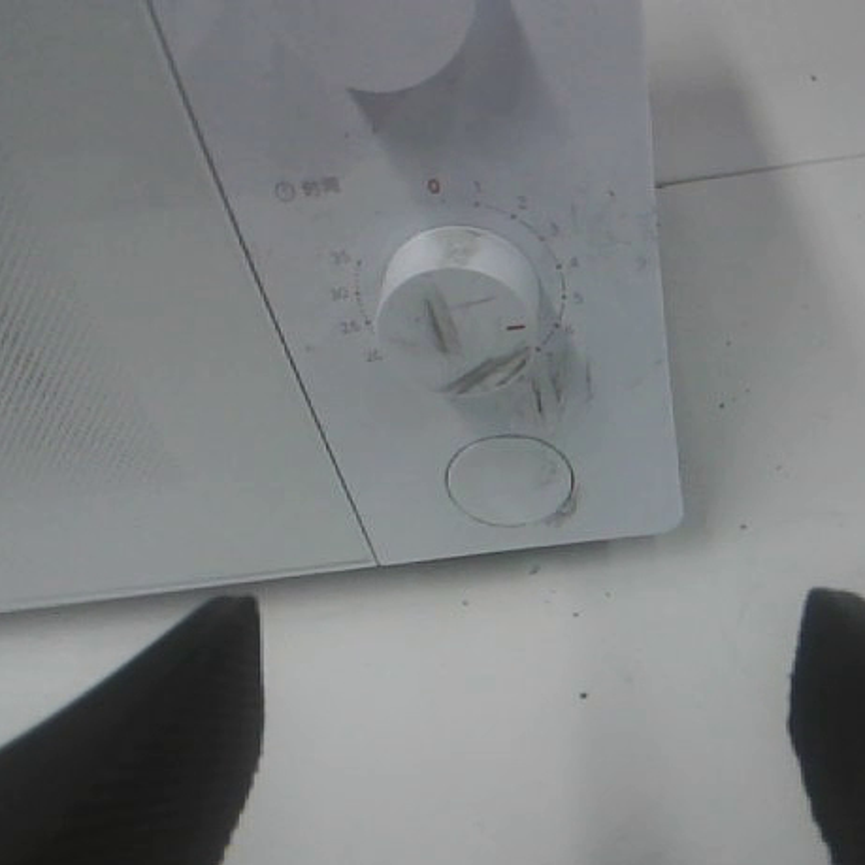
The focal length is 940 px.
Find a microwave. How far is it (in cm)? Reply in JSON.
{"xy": [293, 274], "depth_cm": 21.9}
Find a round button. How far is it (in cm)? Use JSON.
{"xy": [511, 481], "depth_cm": 26.1}
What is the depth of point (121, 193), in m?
0.21
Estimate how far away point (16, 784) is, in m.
0.07
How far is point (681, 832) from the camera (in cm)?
22.7
